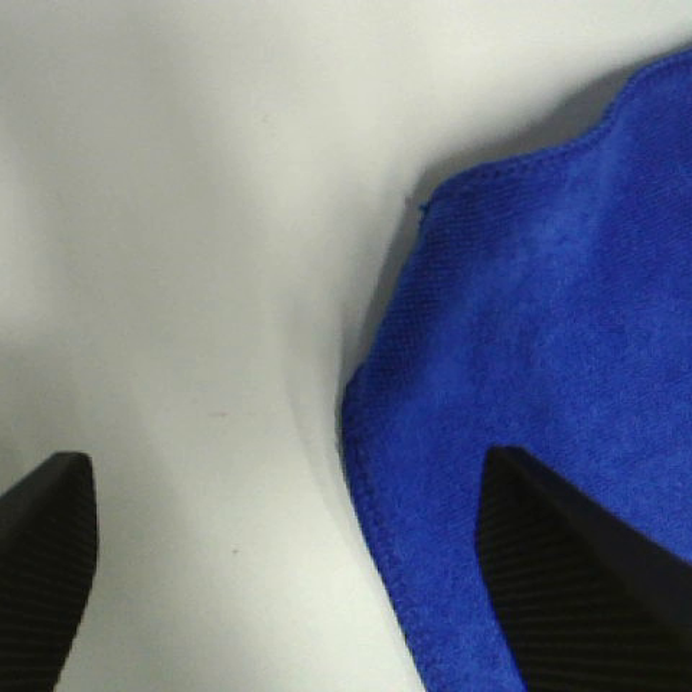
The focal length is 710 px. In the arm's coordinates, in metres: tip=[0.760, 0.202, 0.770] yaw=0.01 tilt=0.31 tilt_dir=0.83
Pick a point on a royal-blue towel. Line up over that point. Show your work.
Royal-blue towel: pixel (565, 323)
Where the gripper would land: (241, 429)
Error right in the image: about 0.077 m
Error up in the image: about 0.024 m
Image right, in the arm's axes = (cos(yaw), sin(yaw)) = (cos(0.01), sin(0.01)) = (1.000, 0.010)
Image up, in the arm's axes = (-sin(yaw), cos(yaw)) = (-0.010, 1.000)
Move = error right * image right + error up * image up = 0.077 * (1.000, 0.010) + 0.024 * (-0.010, 1.000) = (0.077, 0.025) m
New position = tip + move = (0.760, 0.202) + (0.077, 0.025) = (0.837, 0.227) m
Length of the move = sqrt(0.077^2 + 0.025^2) = 0.081 m
Lined up already (within 0.02 m)? 0.081 >= 0.02, so no
